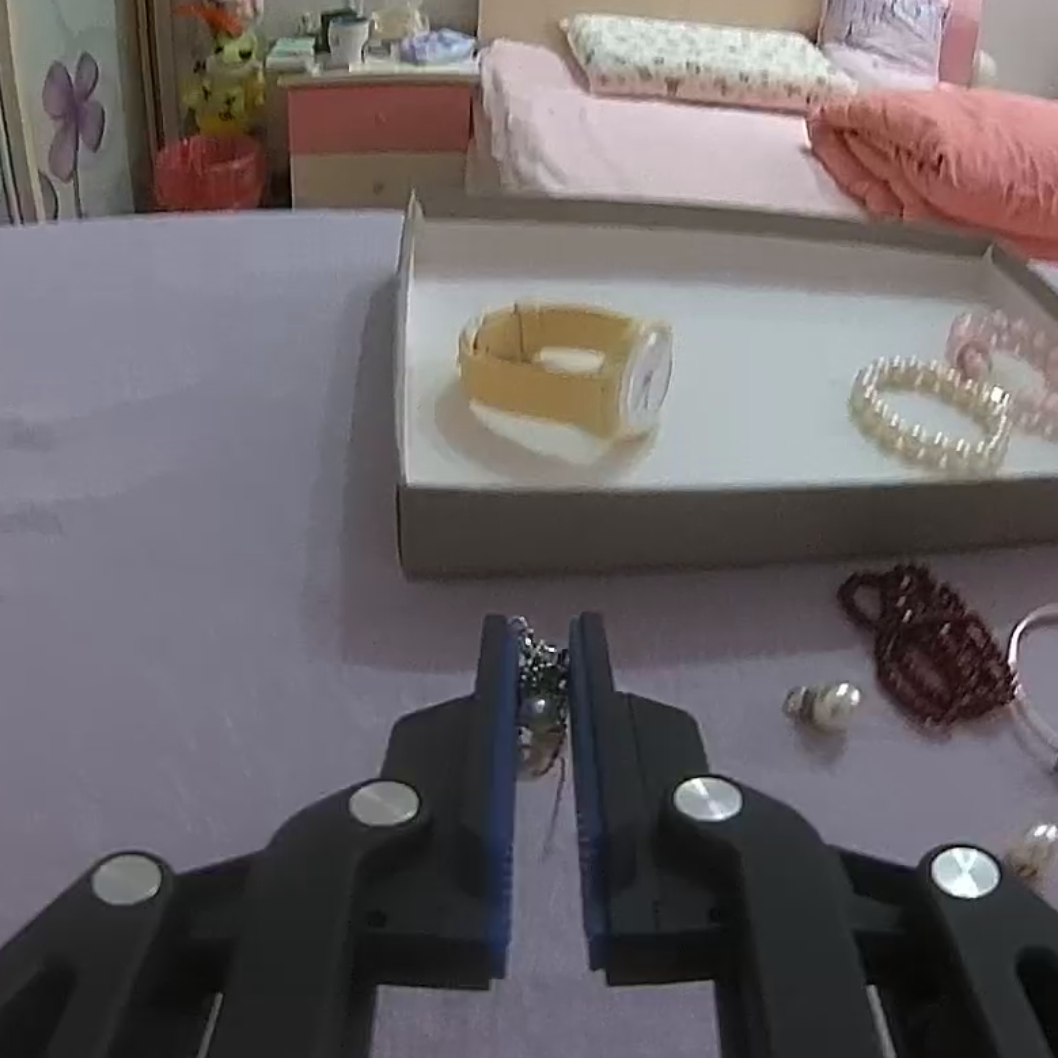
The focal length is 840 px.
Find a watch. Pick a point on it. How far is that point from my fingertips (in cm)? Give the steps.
Where the fingertips would meet: pixel (541, 654), depth: about 13.1 cm
Watch: pixel (617, 399), depth: about 26.7 cm
Forward = object depth - fingertip depth = 26.7 - 13.1 = 13.6 cm
Right of the fingertips: about 2.4 cm
Down from the fingertips: about -4.7 cm
Total distance = sqrt(forward^2 + right^2 + down^2) = sqrt(13.6^2 + 2.4^2 + (-4.7)^2) = 14.6 cm
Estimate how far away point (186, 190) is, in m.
1.73
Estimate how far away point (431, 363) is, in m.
0.32
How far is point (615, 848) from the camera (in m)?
0.07
